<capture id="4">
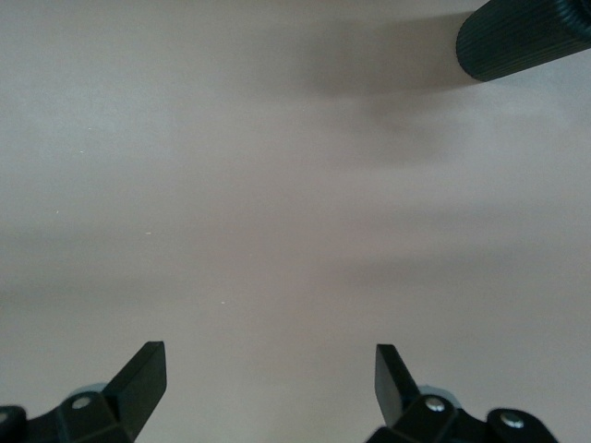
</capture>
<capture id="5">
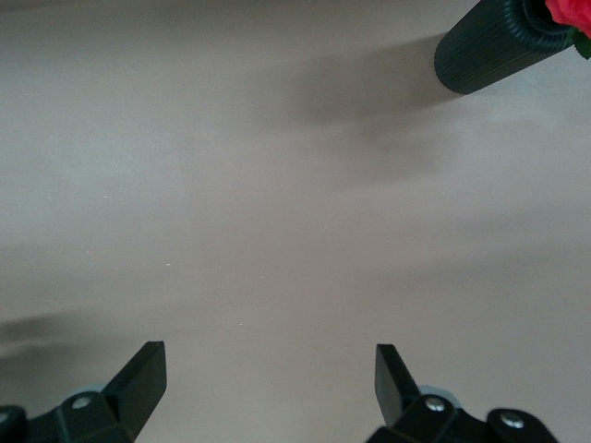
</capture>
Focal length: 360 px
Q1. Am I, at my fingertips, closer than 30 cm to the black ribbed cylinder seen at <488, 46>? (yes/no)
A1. no

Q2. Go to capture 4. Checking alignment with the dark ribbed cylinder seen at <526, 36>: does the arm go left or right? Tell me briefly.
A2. Right, judging by the image.

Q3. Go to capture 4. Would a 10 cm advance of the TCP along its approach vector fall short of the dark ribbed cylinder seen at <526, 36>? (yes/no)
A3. yes

